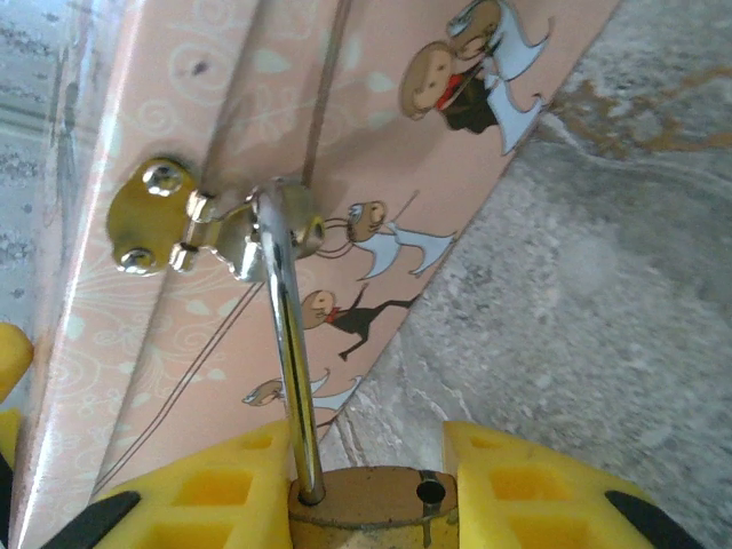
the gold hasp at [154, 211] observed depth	0.076 m
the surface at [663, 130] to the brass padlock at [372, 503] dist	0.086 m
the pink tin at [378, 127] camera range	0.088 m
